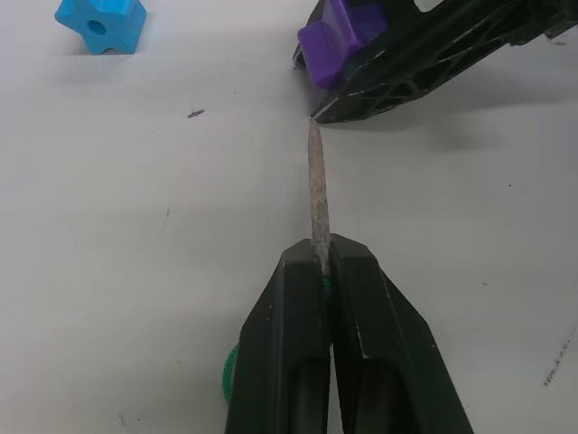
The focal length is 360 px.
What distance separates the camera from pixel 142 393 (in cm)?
10.5

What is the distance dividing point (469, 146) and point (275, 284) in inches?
3.84

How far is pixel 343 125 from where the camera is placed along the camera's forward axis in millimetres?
141

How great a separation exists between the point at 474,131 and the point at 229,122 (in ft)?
0.313

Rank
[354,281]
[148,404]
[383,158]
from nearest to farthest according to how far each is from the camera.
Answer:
[354,281] < [148,404] < [383,158]

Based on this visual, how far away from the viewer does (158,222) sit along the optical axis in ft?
0.425

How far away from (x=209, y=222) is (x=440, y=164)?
0.282 ft

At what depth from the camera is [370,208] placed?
124mm

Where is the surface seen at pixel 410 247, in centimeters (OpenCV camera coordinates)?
(3.9, 1.1, 11.7)

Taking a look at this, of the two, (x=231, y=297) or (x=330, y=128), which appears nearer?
(x=231, y=297)

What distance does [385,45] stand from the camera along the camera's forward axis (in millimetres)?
112

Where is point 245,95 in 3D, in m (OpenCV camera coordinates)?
(-0.019, -0.051, 0.153)

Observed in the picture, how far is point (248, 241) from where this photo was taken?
0.123 m

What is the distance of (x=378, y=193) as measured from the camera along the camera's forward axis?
0.127 metres

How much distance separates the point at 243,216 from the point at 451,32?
0.283 ft

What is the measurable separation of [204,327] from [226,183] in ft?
0.171

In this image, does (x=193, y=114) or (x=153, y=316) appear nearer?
(x=153, y=316)

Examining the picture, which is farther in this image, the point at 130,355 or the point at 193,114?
the point at 193,114

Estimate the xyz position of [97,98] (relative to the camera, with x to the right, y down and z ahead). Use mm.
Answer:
(-87, -53, 161)

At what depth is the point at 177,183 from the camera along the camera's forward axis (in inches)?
5.36

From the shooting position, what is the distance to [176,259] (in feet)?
0.402

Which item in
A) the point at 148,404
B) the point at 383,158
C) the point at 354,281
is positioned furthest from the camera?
the point at 383,158

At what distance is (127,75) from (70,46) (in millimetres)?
43
